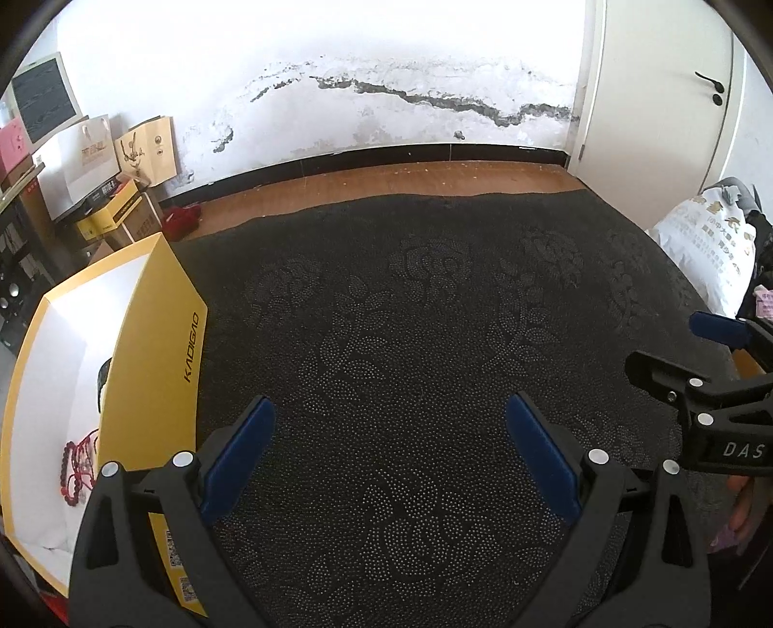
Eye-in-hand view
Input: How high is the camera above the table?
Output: Roughly 0.213 m
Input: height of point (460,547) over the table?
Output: Roughly 0.000 m
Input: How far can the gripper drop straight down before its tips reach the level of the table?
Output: Roughly 0.089 m
